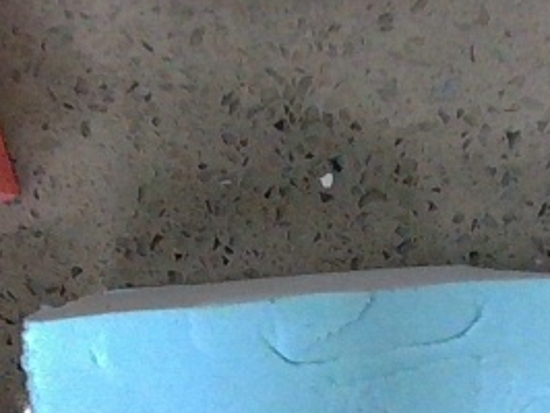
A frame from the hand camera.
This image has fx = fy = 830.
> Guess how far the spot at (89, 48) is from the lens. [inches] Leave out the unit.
5.6
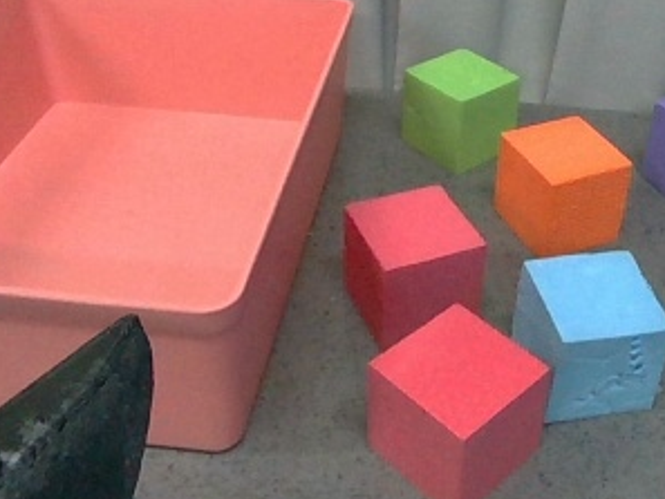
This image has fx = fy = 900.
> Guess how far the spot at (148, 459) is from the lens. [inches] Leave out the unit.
17.3
